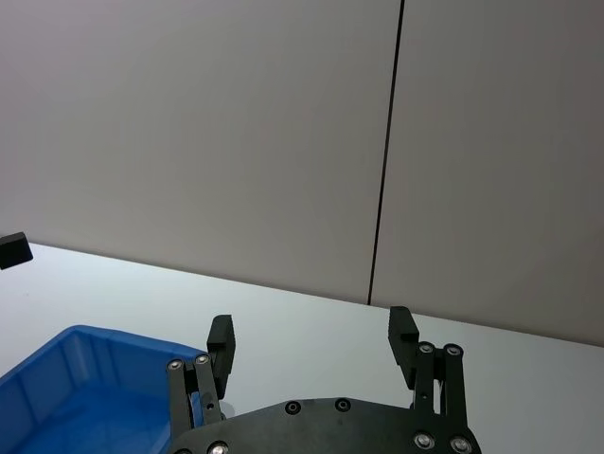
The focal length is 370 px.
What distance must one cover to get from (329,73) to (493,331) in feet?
1.378

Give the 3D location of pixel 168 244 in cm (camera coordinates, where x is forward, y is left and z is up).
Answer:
(66.1, 23.9, -3.0)

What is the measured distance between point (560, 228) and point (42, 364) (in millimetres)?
606

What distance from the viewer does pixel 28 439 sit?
1.151 feet

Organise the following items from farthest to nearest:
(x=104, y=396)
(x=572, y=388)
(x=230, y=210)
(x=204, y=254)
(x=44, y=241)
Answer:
1. (x=44, y=241)
2. (x=204, y=254)
3. (x=230, y=210)
4. (x=572, y=388)
5. (x=104, y=396)

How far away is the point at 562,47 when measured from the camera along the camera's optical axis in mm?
398

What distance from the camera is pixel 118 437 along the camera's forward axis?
0.357 metres

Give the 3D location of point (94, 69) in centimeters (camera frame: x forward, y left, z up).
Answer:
(57.2, 32.3, 24.4)

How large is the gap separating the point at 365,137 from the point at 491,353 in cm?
32.8

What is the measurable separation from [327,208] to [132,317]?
324mm

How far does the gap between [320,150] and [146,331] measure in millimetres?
347

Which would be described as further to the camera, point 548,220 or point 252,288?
point 252,288

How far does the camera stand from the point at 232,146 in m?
0.557

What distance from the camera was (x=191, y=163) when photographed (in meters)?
0.588

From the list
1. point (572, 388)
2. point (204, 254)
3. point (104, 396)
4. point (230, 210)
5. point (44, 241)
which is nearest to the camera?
point (104, 396)

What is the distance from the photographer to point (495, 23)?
40.7 cm

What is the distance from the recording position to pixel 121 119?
1.948ft

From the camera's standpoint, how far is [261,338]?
501 millimetres

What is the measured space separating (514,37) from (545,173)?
16.2 centimetres

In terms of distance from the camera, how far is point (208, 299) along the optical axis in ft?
1.904

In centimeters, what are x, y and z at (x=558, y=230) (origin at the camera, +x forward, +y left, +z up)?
(46.8, -32.3, -0.5)

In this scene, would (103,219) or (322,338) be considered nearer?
(322,338)

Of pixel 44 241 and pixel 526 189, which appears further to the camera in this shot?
pixel 44 241
